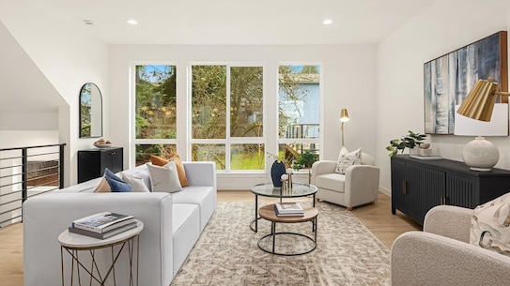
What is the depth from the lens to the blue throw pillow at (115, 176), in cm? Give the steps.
Opposite edges: (105, 168), (125, 183)
Physical size across the view ≈ 19.1 cm
Size in pixels = √((125 − 105)² + (183 − 168)²) = 25 px
Focal length ≈ 300 px
Distance from the camera = focal length × physical size ÷ size in pixels = 300 × 19.1 ÷ 25 = 229.2 cm
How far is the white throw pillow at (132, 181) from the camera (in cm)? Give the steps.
Opposite edges: (119, 173), (149, 192)
Physical size across the view ≈ 29.8 cm
Size in pixels = √((149 − 119)² + (192 − 173)²) = 36 px
Distance from the camera = focal length × physical size ÷ size in pixels = 300 × 29.8 ÷ 36 = 248.3 cm
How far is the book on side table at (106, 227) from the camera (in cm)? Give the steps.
Opposite edges: (73, 233), (133, 216)
Physical size across the view ≈ 35.2 cm
Size in pixels = √((133 − 73)² + (233 − 216)²) = 62 px
Distance from the camera = focal length × physical size ÷ size in pixels = 300 × 35.2 ÷ 62 = 170.3 cm
